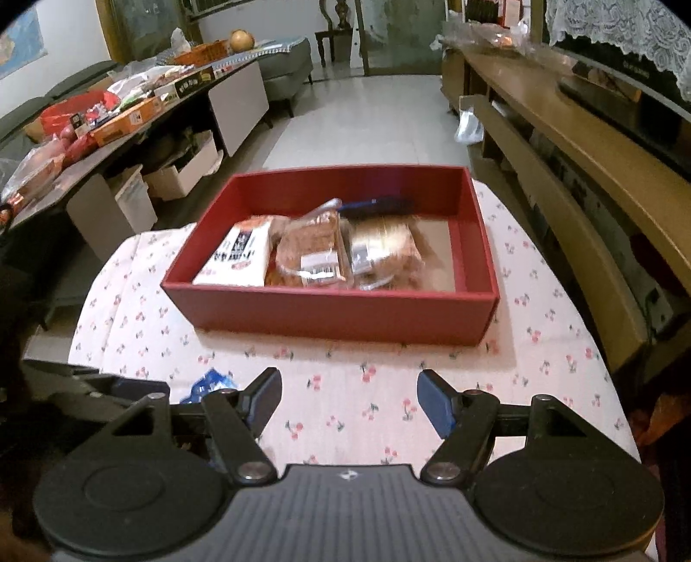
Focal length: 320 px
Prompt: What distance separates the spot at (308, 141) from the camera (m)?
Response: Around 1.257 m

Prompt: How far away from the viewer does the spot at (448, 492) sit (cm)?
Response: Around 4.9 cm

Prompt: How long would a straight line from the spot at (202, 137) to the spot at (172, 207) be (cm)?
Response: Around 27.0 cm

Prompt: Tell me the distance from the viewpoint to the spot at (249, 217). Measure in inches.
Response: Around 15.9 in

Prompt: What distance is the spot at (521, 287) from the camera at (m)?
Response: Around 0.298 m

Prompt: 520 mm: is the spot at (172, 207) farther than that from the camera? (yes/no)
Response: Yes

